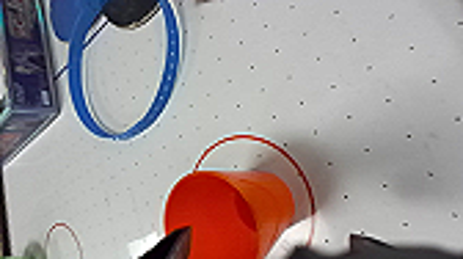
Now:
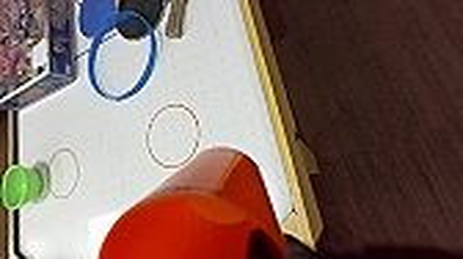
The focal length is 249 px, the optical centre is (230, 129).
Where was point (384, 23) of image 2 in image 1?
out of view
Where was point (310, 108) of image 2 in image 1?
hidden
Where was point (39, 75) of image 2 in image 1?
[1, 116]
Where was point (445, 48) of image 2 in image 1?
out of view
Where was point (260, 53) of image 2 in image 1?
out of view
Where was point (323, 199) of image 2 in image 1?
hidden
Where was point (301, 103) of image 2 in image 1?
hidden
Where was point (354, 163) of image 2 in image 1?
out of view
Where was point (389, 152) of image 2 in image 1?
out of view
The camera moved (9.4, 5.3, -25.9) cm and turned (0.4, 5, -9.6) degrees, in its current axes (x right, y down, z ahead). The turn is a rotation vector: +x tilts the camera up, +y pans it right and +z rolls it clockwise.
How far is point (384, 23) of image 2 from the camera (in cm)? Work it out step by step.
Same point in image 1: out of view, so can't triangulate
Depth by eye ~ 102.6 cm
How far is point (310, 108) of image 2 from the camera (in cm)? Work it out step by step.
Same point in image 1: hidden, so can't triangulate
Depth by eye ~ 111.9 cm
